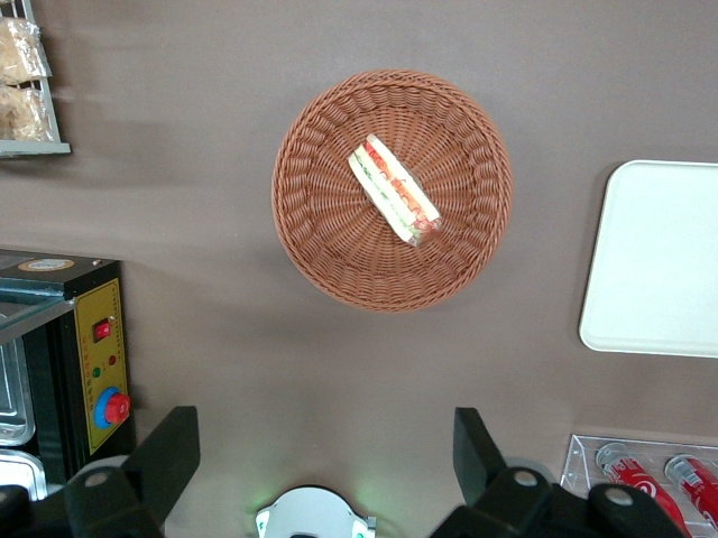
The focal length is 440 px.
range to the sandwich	490 millimetres.
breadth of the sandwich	52 millimetres.
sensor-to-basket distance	575 millimetres.
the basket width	292 millimetres.
